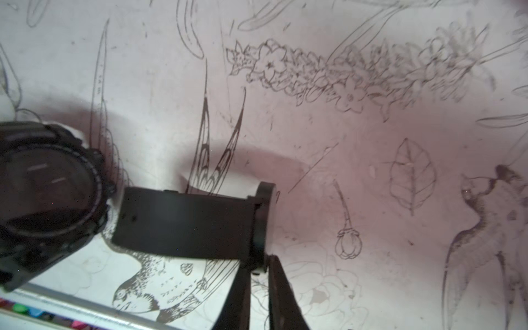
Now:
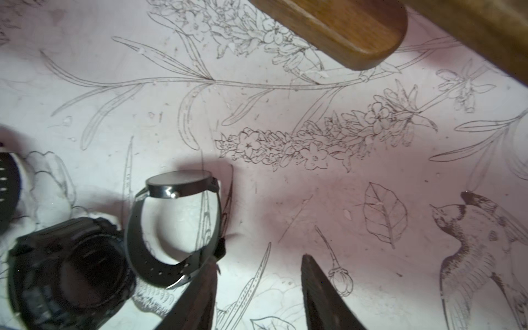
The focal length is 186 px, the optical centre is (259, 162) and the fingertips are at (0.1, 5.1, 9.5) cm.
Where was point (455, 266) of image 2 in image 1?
[467, 241]
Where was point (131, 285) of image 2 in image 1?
[101, 218]
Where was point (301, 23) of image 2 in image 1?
out of view
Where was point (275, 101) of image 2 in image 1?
[314, 9]
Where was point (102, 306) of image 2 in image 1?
[57, 237]
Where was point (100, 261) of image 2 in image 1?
[55, 180]
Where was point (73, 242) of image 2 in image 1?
[9, 145]
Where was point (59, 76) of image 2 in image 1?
out of view
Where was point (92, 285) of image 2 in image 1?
[42, 208]
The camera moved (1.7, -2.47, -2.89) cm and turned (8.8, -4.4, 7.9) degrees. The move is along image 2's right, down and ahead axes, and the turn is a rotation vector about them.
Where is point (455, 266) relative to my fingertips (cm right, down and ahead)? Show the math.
Match in image 1: (467, 241)
Lens distortion: small
Without the rotation = (467, 241) rotated by (-8.8, 4.4, -7.9) degrees = (533, 251)
Disparity in x = 533 - 455 = 78 px
Pixels from centre = 533 - 259 = 274 px
Depth = (focal length × move right - pixels from centre × move ahead) / disparity = (186 × 1.7 - 274 × (-2.89)) / 78 = (316.2 - (-791.86)) / 78 = 1108.06 / 78 = 14.2 cm
Right of the camera ≈ 15.0 cm
Down from the camera ≈ 7.5 cm
Offset = (right, down, depth) - fingertips = (15.0, 7.5, 14.2) - (0.1, 5.1, 9.5) = (14.9, 2.4, 4.7) cm
If I closed now, would that point be between the fingertips? no
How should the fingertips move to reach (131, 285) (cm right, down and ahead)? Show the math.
Match in image 1: (101, 218)
Lens distortion: small, but non-square pixels can throw off triangulation
Estimated depth ≈ 12.4 cm
Right of the camera ≈ -8.5 cm
Down from the camera ≈ 7.7 cm
Offset = (right, down, depth) - fingertips = (-8.5, 7.7, 12.4) - (0.1, 5.1, 9.5) = (-8.6, 2.6, 2.9) cm
If I closed now, would that point be between the fingertips? no
